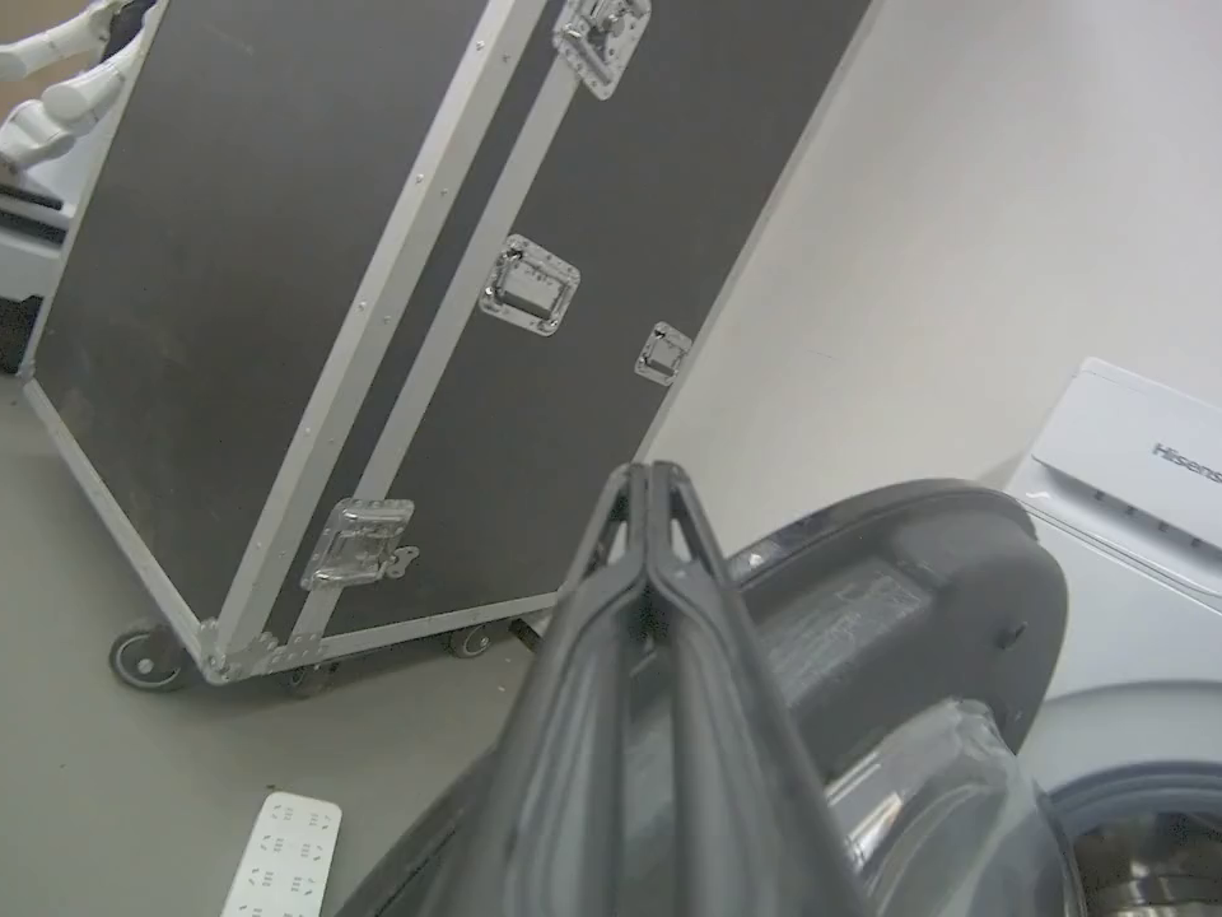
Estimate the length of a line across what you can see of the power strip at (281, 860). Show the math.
Physical size ≈ 9.9 cm
Opposite edges: (245, 852), (329, 872)
Size in the image = √((329 − 245)² + (872 − 852)²) = 86 px
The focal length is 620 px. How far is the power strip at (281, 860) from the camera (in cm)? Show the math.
Depth = focal length × physical size / size in the image = 620 × 9.9 / 86 = 71.4 cm
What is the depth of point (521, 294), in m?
0.842
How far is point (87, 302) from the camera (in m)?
1.060
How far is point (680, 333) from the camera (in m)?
1.193
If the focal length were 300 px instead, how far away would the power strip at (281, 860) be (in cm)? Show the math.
Depth = focal length × physical size / size in the image = 300 × 9.9 / 86 = 34.5 cm
